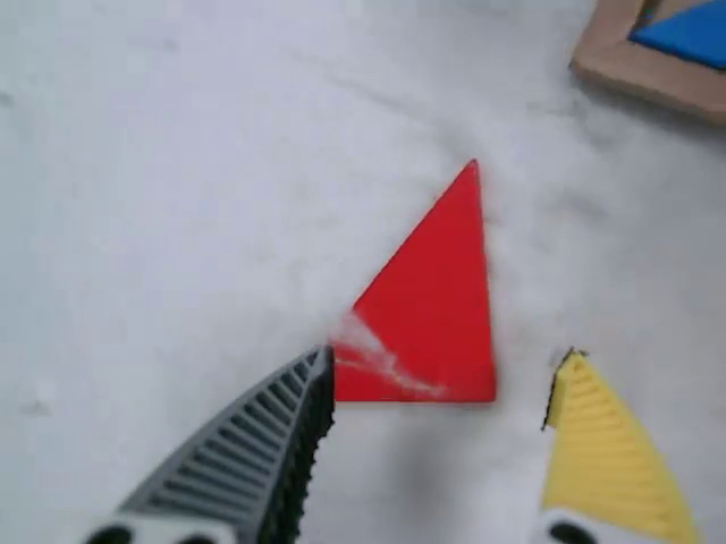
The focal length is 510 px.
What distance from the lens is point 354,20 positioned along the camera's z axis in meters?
0.15

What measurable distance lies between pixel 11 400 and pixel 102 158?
114 mm

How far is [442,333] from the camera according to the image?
150mm

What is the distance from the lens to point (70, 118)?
0.600 feet

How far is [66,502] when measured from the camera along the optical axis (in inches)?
8.46

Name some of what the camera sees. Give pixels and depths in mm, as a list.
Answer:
- red triangle (431,307): 149 mm

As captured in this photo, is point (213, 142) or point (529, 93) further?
point (213, 142)

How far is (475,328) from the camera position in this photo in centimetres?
14.8

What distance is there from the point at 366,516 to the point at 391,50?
14.7cm

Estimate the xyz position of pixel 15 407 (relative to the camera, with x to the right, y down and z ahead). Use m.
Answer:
(-0.146, 0.056, 0.215)

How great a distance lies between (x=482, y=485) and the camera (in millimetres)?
158

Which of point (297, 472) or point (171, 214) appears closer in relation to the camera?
point (297, 472)

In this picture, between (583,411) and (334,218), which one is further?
(334,218)

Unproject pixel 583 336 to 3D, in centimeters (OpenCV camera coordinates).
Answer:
(6.1, 1.7, 14.3)

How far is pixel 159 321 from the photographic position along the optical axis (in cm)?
18.5

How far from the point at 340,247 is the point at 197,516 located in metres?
0.10

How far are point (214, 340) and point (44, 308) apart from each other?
7.6 cm

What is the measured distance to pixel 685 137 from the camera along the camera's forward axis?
12.9 centimetres
